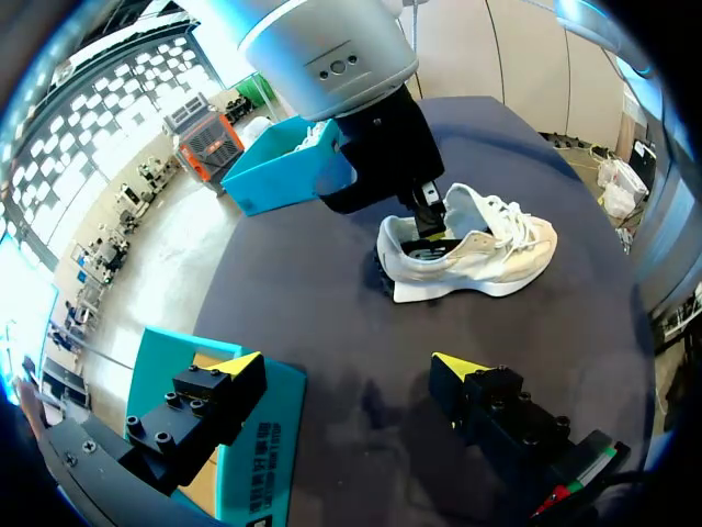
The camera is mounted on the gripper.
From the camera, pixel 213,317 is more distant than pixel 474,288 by 16 centimeters.
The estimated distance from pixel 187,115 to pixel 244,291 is 313 centimeters.
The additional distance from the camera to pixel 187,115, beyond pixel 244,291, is 149 centimeters.
